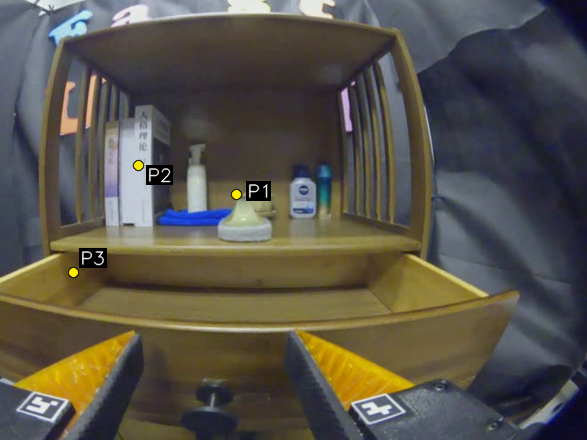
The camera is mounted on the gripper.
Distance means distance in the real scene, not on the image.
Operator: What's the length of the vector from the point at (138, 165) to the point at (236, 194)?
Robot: 26.0 centimeters
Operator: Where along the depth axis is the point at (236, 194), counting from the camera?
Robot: 68.1 centimeters
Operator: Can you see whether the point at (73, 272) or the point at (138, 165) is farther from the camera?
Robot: the point at (138, 165)
